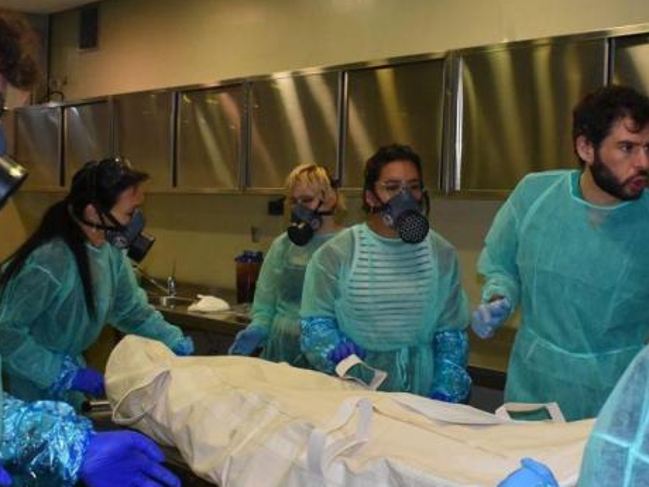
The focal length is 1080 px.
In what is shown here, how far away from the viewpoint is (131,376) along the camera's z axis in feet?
10.8

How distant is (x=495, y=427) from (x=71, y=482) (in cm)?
112

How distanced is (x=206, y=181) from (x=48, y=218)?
2842 millimetres

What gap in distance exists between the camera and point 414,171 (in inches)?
152

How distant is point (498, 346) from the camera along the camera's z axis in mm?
5240

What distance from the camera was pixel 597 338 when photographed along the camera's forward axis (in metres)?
3.29

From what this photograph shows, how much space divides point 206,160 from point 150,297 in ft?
3.68

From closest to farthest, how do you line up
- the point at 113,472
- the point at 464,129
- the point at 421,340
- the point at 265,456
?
the point at 113,472
the point at 265,456
the point at 421,340
the point at 464,129

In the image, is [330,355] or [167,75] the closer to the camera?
[330,355]

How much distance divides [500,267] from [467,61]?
1577mm

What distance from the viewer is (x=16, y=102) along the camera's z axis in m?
8.76

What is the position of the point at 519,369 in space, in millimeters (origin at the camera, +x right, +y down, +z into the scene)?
(640, 411, 3496)

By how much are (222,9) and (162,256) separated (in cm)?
188

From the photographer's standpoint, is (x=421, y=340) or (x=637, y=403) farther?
(x=421, y=340)

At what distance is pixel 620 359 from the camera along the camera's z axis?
3.28 m

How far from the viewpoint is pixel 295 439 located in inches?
102

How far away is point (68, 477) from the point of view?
2.04 meters

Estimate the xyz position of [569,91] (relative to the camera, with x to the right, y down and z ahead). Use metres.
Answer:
(1.02, -0.63, 4.42)

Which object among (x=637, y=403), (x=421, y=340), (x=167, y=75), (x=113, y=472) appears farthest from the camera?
(x=167, y=75)

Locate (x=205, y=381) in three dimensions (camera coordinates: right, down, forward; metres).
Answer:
(-0.34, 0.40, 3.12)

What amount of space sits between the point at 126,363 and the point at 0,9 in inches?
66.4

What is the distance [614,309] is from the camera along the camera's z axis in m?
3.26

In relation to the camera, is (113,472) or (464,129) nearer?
(113,472)
